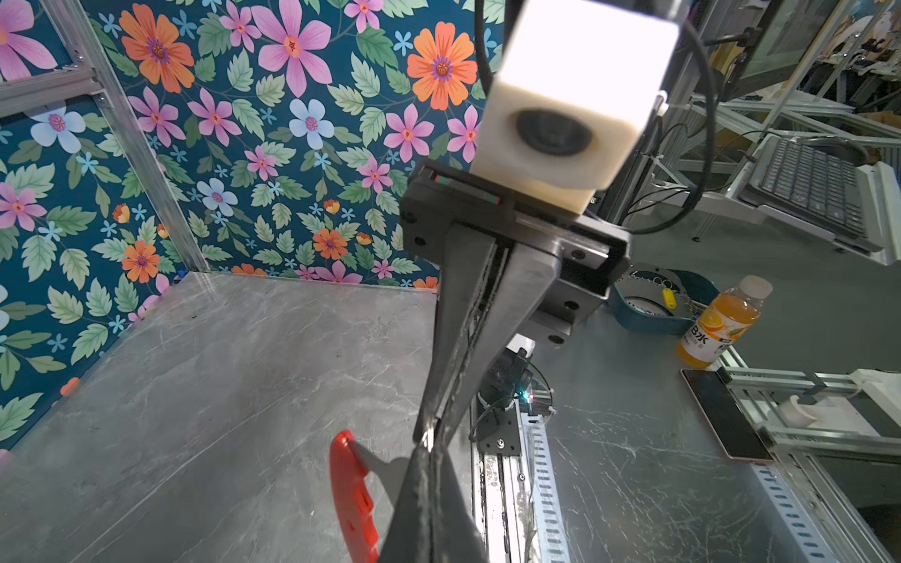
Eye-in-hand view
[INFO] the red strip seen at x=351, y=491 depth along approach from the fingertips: 3 centimeters.
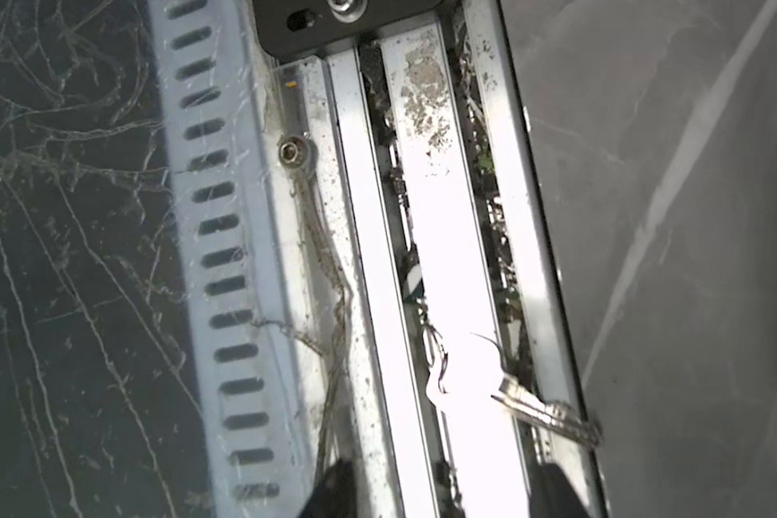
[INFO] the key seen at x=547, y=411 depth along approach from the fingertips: 5 centimeters.
